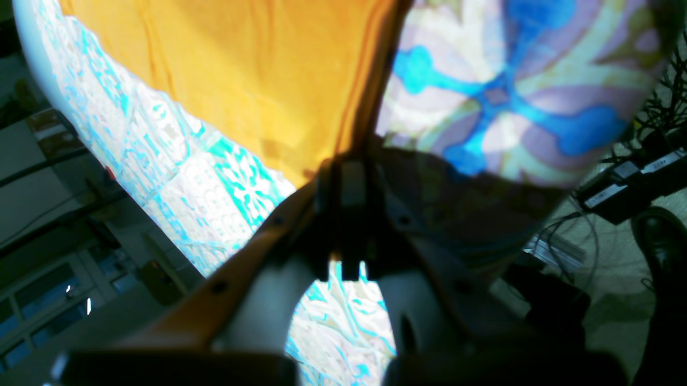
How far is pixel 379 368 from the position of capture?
21.3 cm

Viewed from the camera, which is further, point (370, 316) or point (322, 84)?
point (370, 316)

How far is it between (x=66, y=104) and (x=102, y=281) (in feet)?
8.336

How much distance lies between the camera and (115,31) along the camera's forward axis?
225mm

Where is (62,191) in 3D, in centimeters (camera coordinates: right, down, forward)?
(-241.4, -4.0, 242.6)

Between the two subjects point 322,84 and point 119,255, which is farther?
point 119,255

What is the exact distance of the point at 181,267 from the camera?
198.7cm

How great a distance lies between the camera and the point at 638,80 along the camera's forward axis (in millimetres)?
60

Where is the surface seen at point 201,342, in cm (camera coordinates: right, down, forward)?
(-2.5, 2.5, 5.0)

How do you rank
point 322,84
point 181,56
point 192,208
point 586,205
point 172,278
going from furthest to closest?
point 172,278 → point 586,205 → point 192,208 → point 181,56 → point 322,84

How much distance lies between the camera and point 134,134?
0.369m

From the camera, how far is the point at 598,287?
0.794m

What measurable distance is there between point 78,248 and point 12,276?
0.447 metres

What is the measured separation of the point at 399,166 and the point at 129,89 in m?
0.312

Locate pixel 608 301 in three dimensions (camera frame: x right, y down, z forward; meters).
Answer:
(0.720, 0.290, 0.795)

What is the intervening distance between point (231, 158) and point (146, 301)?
93.81 inches

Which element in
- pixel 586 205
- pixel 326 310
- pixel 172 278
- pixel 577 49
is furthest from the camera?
pixel 172 278

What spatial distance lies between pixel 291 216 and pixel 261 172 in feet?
0.369

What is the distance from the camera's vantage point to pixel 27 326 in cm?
227.4

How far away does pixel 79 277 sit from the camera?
2.497 metres

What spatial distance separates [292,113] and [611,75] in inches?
4.24

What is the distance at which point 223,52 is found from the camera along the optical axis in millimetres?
143

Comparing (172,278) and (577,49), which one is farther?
(172,278)
